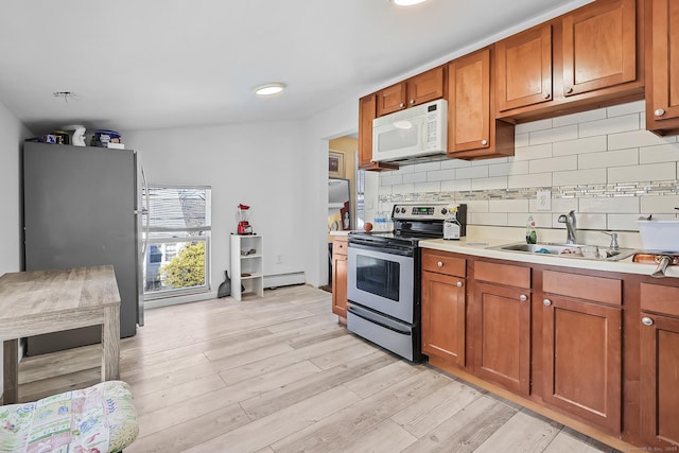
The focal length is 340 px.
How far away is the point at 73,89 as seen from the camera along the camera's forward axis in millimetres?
2238

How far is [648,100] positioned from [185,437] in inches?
110

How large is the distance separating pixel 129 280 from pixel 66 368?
30.8 inches

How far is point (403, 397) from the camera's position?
2064 mm

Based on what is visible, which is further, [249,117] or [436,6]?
[249,117]

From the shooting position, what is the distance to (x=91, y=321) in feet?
4.40

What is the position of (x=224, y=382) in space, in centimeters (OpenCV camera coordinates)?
(-75, 101, 224)

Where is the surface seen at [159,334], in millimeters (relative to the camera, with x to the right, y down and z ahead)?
(-1602, 964, 3062)

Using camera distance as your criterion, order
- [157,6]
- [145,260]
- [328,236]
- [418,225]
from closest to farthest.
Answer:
[157,6] < [418,225] < [145,260] < [328,236]

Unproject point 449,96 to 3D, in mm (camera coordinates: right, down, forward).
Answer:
(828, -985, 2594)

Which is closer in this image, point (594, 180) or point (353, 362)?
point (594, 180)

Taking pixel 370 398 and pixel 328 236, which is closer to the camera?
pixel 370 398

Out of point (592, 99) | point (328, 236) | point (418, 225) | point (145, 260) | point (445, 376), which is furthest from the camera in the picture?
point (328, 236)

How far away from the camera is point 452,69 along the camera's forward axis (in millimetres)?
2555

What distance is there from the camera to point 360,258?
2.95 meters

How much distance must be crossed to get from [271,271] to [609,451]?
12.7 ft

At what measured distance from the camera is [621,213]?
201cm

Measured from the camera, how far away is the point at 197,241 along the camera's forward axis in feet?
13.9

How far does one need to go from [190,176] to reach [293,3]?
9.42 ft

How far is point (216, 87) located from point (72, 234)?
5.47ft

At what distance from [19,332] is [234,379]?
131 centimetres

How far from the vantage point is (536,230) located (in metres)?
2.38

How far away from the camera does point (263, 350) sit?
2.73m
